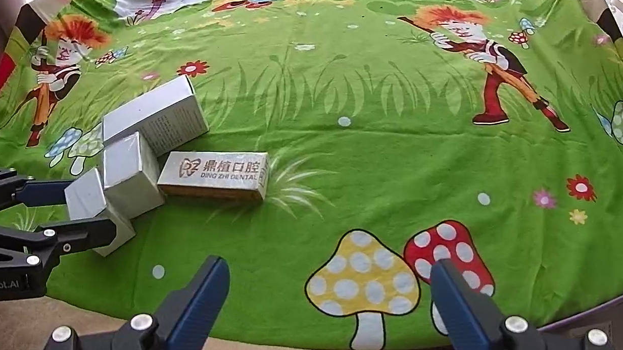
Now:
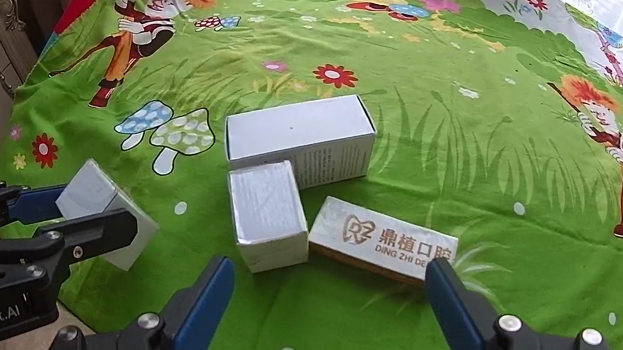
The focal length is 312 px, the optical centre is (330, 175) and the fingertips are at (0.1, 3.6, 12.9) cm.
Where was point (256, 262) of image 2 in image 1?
[125, 209]
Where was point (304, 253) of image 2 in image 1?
[156, 193]
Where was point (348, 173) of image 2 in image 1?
[192, 132]
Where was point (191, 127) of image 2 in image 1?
[93, 137]
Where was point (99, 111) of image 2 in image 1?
[34, 148]
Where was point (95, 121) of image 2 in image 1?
[31, 156]
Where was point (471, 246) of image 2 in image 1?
[294, 159]
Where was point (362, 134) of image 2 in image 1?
[184, 98]
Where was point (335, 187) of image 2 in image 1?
[185, 146]
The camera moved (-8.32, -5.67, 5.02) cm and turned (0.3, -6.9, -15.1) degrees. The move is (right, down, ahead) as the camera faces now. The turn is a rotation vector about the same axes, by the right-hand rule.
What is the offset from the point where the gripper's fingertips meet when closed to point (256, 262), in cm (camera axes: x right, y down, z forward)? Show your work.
Same point in image 1: (125, 209)
Lens distortion: too large to triangulate
Depth by eye ≈ 14.9 cm
Right of the camera ≈ -3.7 cm
Down from the camera ≈ 4.4 cm
Offset = (right, down, depth) - fingertips = (-3.7, 4.4, 14.9) - (0.1, 3.6, 12.9) = (-3.8, 0.8, 2.0) cm
Is that point where the fingertips would close? no
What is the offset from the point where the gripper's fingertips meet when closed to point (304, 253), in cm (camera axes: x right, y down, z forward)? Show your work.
Same point in image 1: (156, 193)
Lens distortion: too large to triangulate
Depth by eye ≈ 15.6 cm
Right of the camera = (x - centre x) × depth / focal length = (304 - 330) × 15.6 / 312 = -1.3 cm
Down from the camera = (y - centre y) × depth / focal length = (253 - 175) × 15.6 / 312 = 3.9 cm
Offset = (right, down, depth) - fingertips = (-1.3, 3.9, 15.6) - (0.1, 3.6, 12.9) = (-1.4, 0.3, 2.7) cm
Is that point where the fingertips would close? no
